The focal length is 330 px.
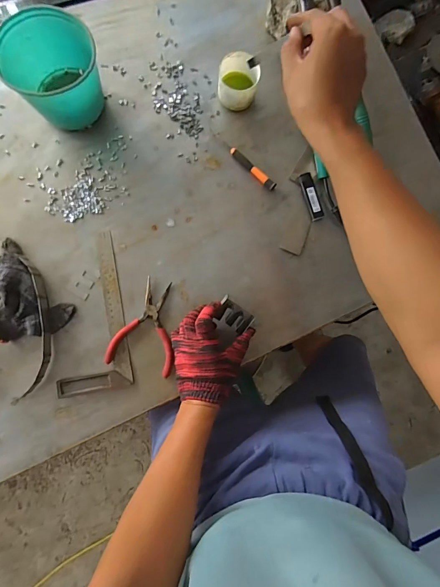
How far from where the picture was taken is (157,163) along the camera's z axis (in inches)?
21.89

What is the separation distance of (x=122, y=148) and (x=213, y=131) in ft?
0.510

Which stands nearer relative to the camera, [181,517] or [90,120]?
[181,517]

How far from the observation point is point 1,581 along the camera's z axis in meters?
1.167

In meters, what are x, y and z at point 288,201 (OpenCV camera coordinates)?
(0.118, -0.158, 0.568)

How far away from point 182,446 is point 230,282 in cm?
25.4

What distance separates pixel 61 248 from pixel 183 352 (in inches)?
10.25

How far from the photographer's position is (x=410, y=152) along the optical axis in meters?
0.582

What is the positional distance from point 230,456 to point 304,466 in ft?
0.351

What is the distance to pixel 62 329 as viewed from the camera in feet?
1.730

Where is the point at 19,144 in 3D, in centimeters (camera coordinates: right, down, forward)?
(-32.8, -24.4, 54.3)

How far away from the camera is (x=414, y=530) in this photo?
33.10 inches

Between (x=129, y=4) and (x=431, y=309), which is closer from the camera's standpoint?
(x=431, y=309)

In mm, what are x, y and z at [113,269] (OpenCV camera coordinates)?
(-172, -40, 536)

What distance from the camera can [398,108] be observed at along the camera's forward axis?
0.590 metres

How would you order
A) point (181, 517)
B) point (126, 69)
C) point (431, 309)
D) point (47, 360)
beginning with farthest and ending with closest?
point (126, 69) > point (47, 360) > point (181, 517) > point (431, 309)

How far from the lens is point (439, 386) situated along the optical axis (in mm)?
283

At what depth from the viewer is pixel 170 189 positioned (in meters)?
0.555

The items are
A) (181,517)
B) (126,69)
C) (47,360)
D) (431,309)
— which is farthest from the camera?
(126,69)

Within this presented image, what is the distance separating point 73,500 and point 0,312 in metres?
1.034

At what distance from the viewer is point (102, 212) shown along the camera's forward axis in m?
0.544

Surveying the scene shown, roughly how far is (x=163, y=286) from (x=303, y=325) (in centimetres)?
24.4
